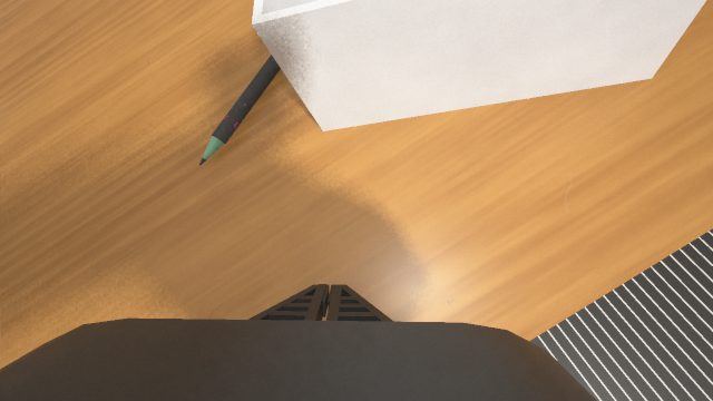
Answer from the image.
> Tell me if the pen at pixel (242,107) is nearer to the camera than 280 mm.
Yes.
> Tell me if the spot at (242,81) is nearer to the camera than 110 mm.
No.
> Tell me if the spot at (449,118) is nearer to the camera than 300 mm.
Yes.
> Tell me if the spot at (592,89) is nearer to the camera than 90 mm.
No.
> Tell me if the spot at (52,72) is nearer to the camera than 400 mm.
Yes.
